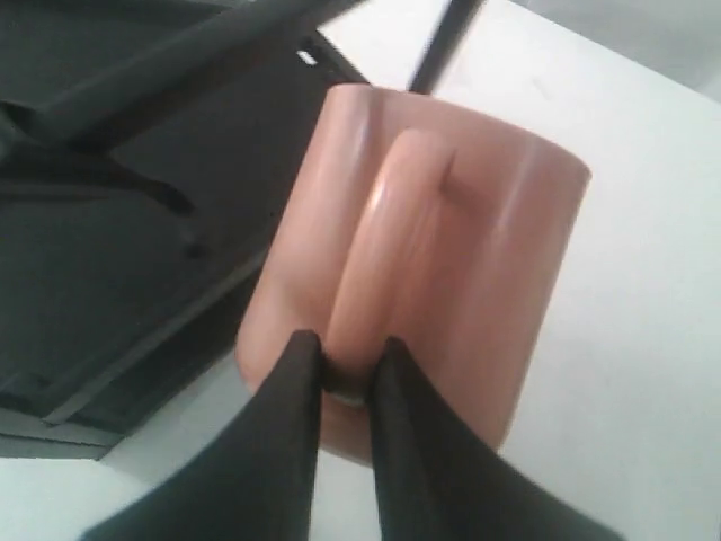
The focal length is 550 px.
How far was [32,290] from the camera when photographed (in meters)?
0.249

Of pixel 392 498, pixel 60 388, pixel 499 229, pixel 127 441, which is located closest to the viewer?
pixel 392 498

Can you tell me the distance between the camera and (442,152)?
0.115 m

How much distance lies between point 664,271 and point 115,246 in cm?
47.5

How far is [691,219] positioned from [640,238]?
0.065m

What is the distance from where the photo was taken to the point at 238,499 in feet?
0.214

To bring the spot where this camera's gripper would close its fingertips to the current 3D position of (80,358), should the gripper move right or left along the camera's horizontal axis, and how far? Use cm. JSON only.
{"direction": "left", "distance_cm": 11.9}

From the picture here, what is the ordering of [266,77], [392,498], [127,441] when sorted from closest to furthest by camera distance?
[392,498]
[266,77]
[127,441]

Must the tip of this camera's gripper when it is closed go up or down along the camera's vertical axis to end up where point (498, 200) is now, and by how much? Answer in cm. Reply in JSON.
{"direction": "up", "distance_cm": 4.2}

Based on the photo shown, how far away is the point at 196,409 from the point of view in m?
0.409

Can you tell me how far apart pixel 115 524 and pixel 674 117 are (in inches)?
26.68

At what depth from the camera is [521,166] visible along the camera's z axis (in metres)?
0.118

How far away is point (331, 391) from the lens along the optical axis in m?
0.111

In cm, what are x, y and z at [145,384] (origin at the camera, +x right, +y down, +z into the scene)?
(-15.0, 9.6, 39.3)

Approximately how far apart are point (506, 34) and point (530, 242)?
22.21 inches

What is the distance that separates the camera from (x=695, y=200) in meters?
0.562

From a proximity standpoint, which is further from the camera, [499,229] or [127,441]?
[127,441]

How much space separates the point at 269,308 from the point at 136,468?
31.6 centimetres

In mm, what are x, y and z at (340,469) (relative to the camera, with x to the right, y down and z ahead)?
(-13, 162, 408)

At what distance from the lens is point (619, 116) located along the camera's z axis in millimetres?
592

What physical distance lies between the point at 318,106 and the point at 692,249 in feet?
1.358

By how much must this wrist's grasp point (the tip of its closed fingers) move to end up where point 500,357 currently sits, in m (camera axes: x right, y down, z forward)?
(0.031, -0.008, 0.000)

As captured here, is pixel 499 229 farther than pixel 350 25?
No

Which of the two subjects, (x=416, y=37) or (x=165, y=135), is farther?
(x=416, y=37)

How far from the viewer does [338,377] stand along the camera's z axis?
0.109 m

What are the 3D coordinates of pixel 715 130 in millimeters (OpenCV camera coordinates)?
(386, -127, 606)

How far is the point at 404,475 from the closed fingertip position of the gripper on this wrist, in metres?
0.038
